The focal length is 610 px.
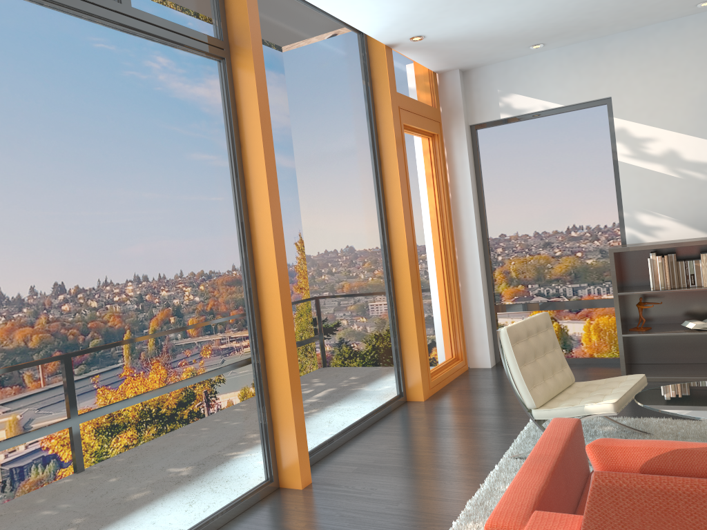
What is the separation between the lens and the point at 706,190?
5506 mm

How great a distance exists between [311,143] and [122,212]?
73.5 inches

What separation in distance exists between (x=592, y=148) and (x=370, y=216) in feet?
8.01

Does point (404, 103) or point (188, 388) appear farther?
point (404, 103)

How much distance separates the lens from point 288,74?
4308mm

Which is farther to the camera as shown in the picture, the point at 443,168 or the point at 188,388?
the point at 443,168

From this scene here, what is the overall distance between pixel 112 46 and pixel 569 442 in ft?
8.84

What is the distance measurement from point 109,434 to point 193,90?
1.88 m

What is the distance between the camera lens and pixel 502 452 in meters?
3.93

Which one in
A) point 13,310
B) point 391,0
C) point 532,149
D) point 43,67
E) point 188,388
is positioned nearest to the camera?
point 13,310

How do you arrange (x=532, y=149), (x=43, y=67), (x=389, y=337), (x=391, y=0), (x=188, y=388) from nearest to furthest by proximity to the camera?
(x=43, y=67)
(x=188, y=388)
(x=391, y=0)
(x=389, y=337)
(x=532, y=149)

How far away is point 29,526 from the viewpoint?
2401 mm

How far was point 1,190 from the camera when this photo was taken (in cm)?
242

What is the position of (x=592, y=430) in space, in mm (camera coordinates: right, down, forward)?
(1570, 1124, 4030)

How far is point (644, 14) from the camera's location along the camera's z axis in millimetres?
5300

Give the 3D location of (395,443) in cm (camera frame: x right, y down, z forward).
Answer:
(30, 130, 435)

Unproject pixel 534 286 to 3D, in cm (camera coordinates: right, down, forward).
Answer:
(188, 27, 636)

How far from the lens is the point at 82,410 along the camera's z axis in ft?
8.70

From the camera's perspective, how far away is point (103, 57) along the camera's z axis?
115 inches

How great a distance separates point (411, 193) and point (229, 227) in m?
2.59

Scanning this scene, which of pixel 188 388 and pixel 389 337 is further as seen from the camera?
pixel 389 337

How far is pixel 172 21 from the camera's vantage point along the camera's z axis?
3349mm

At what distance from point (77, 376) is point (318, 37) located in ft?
10.4
